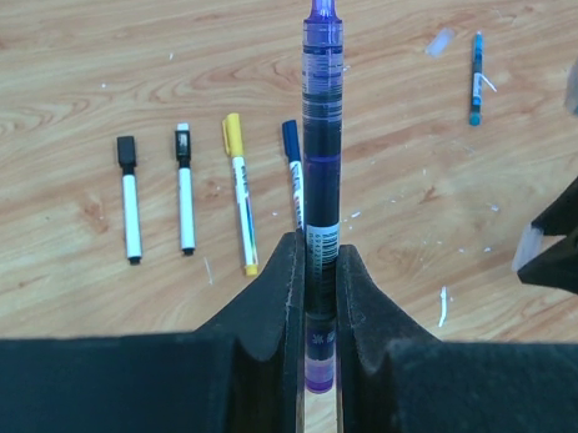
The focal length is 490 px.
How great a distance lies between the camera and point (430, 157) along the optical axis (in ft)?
1.484

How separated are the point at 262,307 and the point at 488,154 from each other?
43.0 centimetres

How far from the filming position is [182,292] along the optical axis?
0.378 metres

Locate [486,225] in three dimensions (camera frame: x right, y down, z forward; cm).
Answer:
(18.2, 0.8, 43.8)

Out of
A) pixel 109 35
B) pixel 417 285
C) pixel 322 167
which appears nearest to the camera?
pixel 322 167

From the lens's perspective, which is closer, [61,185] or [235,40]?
[61,185]

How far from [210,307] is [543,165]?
0.351 metres

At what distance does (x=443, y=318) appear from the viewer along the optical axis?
403mm

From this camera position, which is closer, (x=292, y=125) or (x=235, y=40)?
(x=292, y=125)

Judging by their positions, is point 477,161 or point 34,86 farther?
point 477,161

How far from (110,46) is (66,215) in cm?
15.9

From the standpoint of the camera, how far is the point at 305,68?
0.373 feet

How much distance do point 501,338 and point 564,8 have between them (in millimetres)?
417

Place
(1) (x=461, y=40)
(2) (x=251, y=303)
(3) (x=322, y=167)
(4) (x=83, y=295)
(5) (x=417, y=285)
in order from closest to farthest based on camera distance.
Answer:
(2) (x=251, y=303)
(3) (x=322, y=167)
(4) (x=83, y=295)
(5) (x=417, y=285)
(1) (x=461, y=40)

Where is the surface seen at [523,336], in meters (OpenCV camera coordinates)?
(0.202, 0.103, 0.410)

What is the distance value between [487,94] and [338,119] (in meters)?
0.432

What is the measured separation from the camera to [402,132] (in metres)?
0.456

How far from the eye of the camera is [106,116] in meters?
0.414

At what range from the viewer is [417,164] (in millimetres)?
448

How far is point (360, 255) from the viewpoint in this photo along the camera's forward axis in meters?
0.410

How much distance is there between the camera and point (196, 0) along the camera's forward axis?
18.38 inches

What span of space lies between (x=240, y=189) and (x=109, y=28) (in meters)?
0.196

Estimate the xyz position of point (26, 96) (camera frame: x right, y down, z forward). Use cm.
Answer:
(-21.5, -9.9, 40.8)
